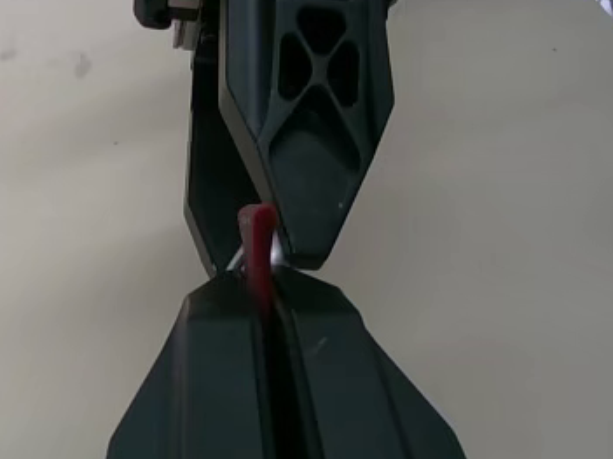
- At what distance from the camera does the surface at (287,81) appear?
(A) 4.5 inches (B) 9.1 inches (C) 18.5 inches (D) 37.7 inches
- A
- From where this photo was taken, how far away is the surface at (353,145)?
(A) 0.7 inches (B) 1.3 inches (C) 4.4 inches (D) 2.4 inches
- C
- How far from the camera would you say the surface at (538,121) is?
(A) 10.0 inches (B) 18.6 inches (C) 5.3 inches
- A
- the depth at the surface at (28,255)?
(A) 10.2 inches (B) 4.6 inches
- A
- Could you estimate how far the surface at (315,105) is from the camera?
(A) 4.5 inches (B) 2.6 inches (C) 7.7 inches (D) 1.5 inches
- A
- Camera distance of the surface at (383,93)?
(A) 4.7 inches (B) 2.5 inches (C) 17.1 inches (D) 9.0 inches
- A
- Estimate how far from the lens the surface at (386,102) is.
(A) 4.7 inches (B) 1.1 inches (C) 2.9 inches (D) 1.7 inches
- A
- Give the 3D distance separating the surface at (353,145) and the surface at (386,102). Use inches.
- 0.5 inches
